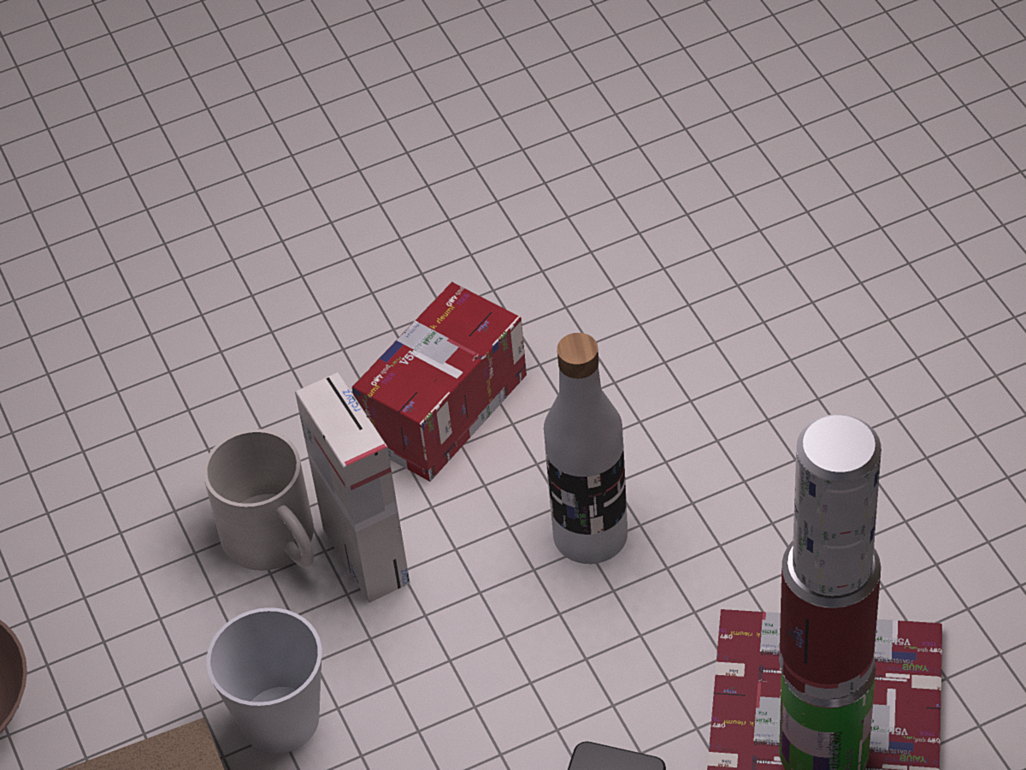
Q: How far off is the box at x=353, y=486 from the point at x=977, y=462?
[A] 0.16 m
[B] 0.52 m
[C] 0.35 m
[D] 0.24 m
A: [B]
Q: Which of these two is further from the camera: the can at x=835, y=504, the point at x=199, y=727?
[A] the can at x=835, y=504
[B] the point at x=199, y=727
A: [B]
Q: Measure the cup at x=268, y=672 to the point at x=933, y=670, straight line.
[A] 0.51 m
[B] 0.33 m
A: [A]
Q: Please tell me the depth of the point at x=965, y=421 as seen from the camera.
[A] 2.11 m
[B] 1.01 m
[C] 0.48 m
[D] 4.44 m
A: [A]
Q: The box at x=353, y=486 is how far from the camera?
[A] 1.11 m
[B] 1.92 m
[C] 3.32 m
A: [B]
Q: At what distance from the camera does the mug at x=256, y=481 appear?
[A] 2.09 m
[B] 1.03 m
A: [A]
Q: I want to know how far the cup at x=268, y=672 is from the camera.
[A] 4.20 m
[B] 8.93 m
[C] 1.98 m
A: [C]
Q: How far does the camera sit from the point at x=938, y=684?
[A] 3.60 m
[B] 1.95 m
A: [B]
